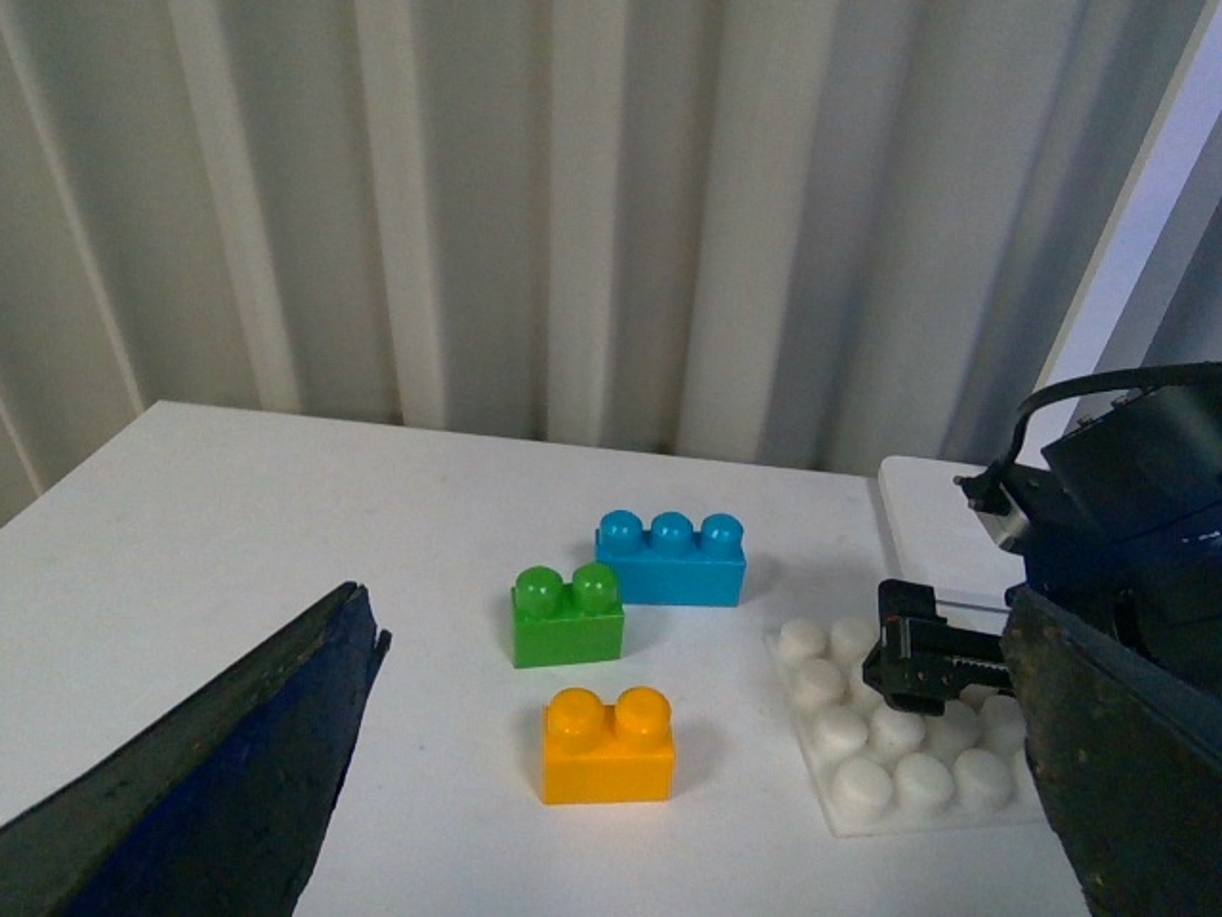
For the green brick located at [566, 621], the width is 6.3cm.
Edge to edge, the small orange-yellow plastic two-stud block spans 6.3cm.
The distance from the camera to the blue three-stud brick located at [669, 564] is 48.5cm.
